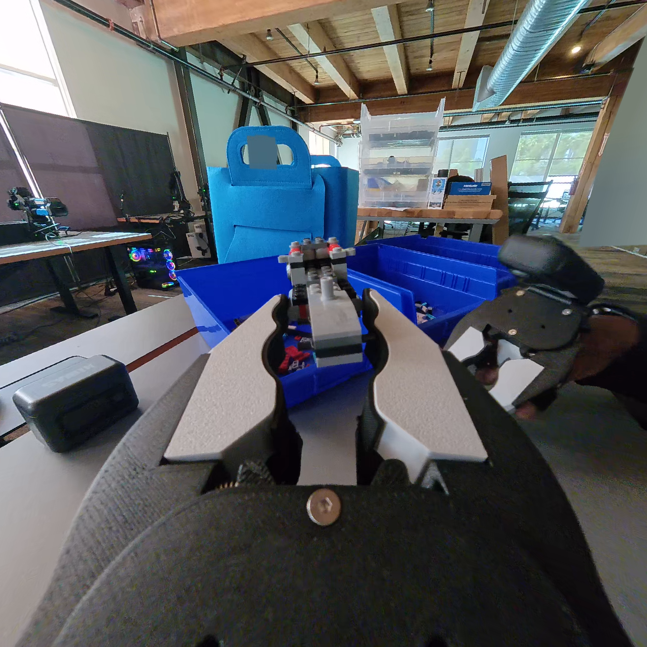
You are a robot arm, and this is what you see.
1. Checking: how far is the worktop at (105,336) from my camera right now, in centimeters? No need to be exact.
45 centimeters.
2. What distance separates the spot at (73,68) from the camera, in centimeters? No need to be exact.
302 centimeters.
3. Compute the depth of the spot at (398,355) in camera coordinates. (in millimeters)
91 millimeters.
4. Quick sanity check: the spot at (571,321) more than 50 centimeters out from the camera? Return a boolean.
False
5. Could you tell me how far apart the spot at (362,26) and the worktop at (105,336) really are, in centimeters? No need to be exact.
625 centimeters.
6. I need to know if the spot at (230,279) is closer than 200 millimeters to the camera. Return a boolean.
False
